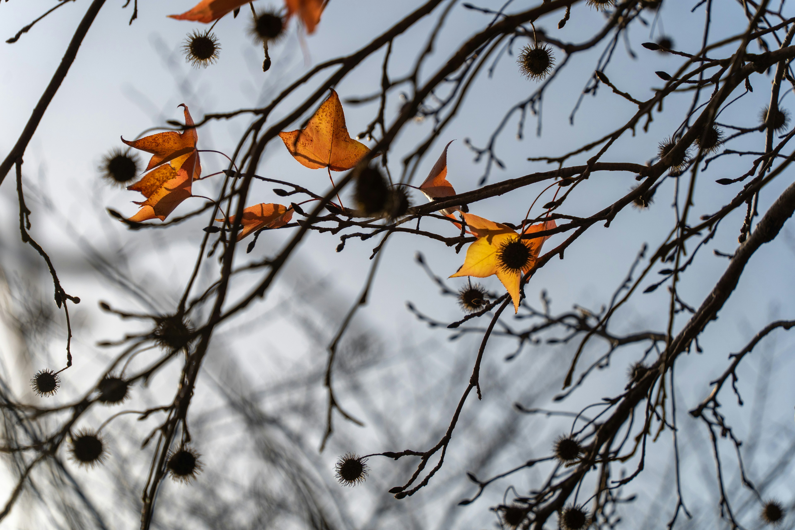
What does the yellow leaf at pixel (501, 253) measure across? Answer in a sentence.
For the yellow leaf at pixel (501, 253), the width is 79 millimetres.
What does the maple-shaped leaf at pixel (167, 171) measure across? Answer in a sentence.
For the maple-shaped leaf at pixel (167, 171), the width is 104 millimetres.
What does the spiky seed ball at pixel (371, 191) measure across? Answer in a sentence.
For the spiky seed ball at pixel (371, 191), the width is 27 millimetres.
Camera-to-maple-shaped leaf at pixel (167, 171) range? Answer in a sentence.
The maple-shaped leaf at pixel (167, 171) sits 517 millimetres from the camera.
Estimate the distance between the camera and the spiky seed ball at pixel (371, 191). Answer in a sentence.
The spiky seed ball at pixel (371, 191) is at a depth of 316 millimetres.
